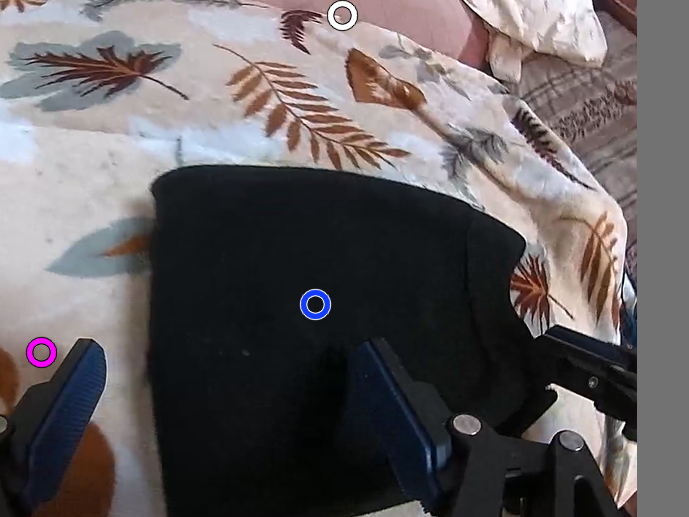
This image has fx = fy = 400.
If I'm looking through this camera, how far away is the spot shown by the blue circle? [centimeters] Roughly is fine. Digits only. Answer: 16
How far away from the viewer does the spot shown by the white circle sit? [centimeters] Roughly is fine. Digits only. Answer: 56
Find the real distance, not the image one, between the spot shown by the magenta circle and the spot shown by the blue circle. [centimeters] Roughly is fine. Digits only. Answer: 11
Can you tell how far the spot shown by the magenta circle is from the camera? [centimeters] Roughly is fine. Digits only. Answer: 13
